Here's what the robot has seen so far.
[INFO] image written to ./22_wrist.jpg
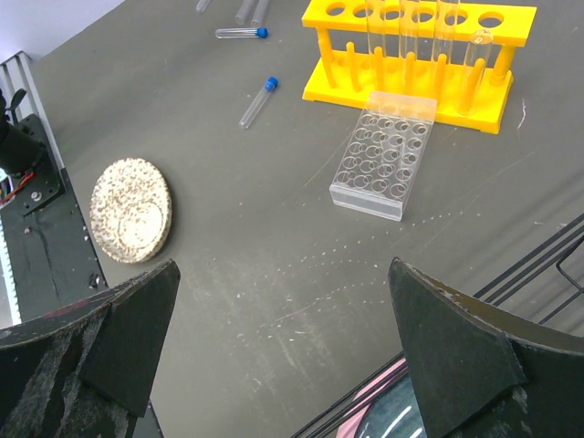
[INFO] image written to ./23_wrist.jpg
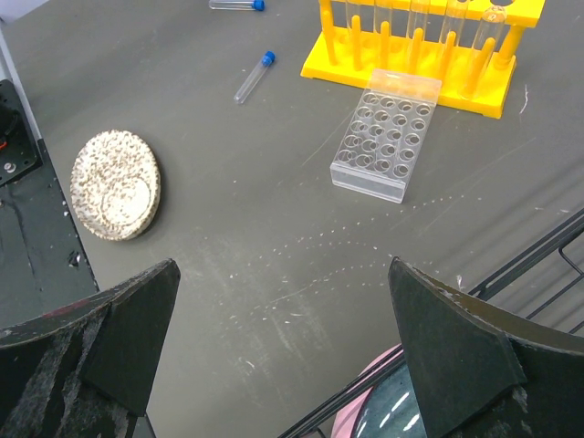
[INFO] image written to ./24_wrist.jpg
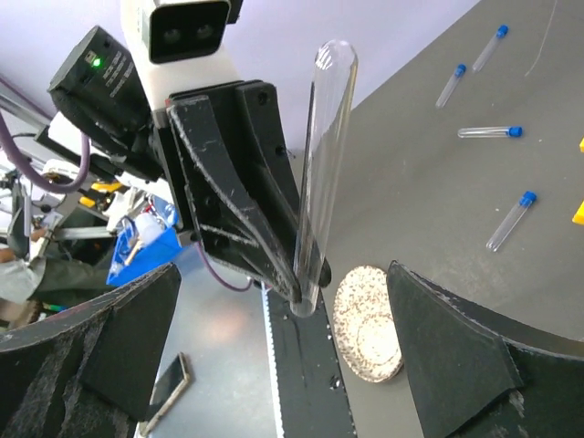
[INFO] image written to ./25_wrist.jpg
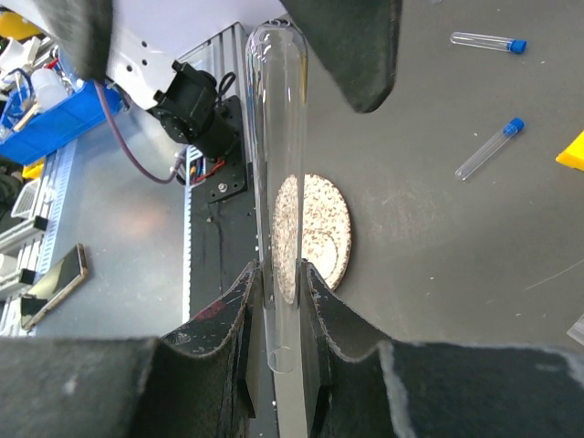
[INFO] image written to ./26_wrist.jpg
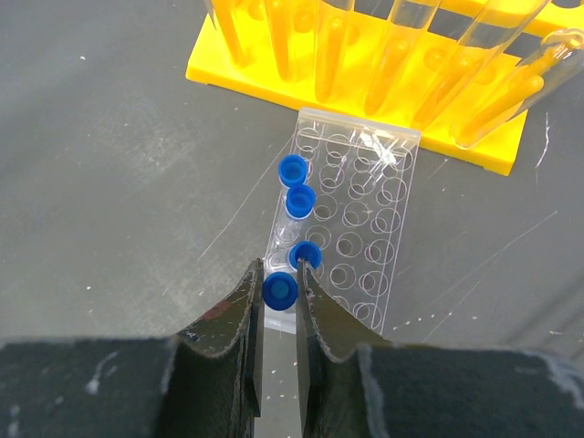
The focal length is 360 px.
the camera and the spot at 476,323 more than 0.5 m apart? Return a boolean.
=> false
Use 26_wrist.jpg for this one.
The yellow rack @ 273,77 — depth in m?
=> It's 0.242 m away.
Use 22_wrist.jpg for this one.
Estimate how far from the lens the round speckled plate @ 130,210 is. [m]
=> It's roughly 0.468 m from the lens.
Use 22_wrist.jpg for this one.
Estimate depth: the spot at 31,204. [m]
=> 0.513 m from the camera.
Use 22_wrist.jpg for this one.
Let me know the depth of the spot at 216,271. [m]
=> That's 0.407 m.
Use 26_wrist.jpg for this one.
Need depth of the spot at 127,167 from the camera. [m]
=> Approximately 0.252 m.
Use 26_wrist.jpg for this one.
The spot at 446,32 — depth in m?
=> About 0.258 m.
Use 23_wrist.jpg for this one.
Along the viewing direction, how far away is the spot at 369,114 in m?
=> The camera is 0.378 m from the spot at 369,114.
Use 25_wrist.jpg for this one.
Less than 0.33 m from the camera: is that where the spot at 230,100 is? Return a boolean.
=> false
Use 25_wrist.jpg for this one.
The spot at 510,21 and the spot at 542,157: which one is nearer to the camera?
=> The spot at 542,157 is the nearer one.
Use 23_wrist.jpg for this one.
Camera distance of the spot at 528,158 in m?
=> It's 0.359 m away.
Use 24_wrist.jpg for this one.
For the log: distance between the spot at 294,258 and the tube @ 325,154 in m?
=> approx 0.069 m
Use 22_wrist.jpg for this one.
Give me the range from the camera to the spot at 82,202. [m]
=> Around 0.503 m.
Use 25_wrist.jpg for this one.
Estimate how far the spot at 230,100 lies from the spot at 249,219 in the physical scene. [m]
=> Somewhere around 0.238 m.
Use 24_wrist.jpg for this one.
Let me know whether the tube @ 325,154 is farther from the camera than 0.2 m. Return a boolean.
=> false
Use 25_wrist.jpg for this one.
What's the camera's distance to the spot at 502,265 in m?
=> I'd estimate 0.331 m.
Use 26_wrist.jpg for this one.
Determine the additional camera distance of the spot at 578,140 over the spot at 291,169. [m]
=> By about 0.088 m.
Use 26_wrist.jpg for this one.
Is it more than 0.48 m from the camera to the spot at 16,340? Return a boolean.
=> false
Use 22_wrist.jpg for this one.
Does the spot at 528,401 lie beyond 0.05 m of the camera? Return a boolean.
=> true
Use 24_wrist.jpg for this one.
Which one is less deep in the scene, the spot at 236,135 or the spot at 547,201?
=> the spot at 236,135
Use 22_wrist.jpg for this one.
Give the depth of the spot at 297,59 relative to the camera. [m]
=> 0.506 m or so.
